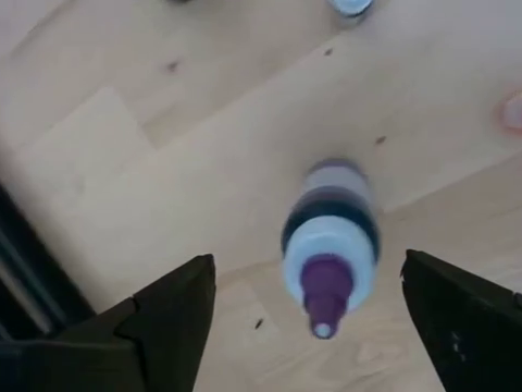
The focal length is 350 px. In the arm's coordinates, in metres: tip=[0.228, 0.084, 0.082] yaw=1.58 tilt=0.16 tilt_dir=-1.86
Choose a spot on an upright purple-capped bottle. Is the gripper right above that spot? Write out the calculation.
Upright purple-capped bottle: at (327, 256)
Where the gripper would land: (307, 248)
Gap right in the image ≈ 0.007 m
Gap up in the image ≈ -0.002 m
Image right, in the arm's axes = (cos(yaw), sin(yaw)) = (cos(1.58), sin(1.58)) = (-0.009, 1.000)
Image up, in the arm's axes = (-sin(yaw), cos(yaw)) = (-1.000, -0.009)
Move = gap right × image right + gap up × image up = 0.007 × (-0.009, 1.000) + (-0.002) × (-1.000, -0.009) = (0.002, 0.007) m
New position = tip + move = (0.228, 0.084) + (0.002, 0.007) = (0.230, 0.091) m
Length of the move = √(0.002² + 0.007²) = 0.007 m
Lined up (within 0.02 m)? 0.007 < 0.02, so yes
